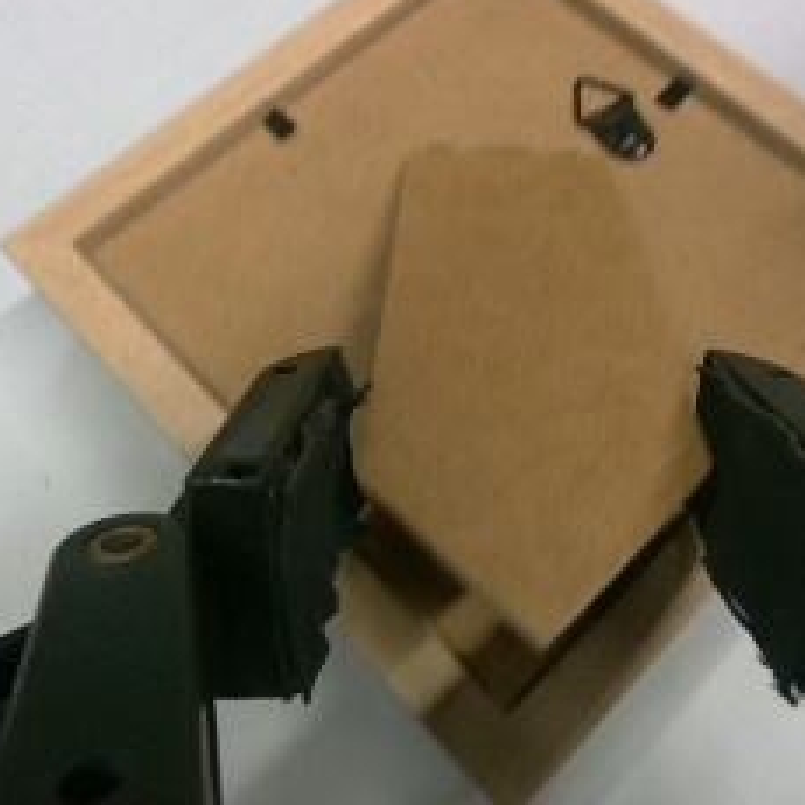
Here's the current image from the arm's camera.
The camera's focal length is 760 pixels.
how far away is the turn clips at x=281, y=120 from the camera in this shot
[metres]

It's roughly 0.139 metres from the lens.

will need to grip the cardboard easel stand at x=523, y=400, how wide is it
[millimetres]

roughly 40 millimetres

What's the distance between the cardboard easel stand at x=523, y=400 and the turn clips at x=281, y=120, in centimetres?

I'd say 7.9 centimetres.

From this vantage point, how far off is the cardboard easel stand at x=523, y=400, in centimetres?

I'd estimate 9.2 centimetres.

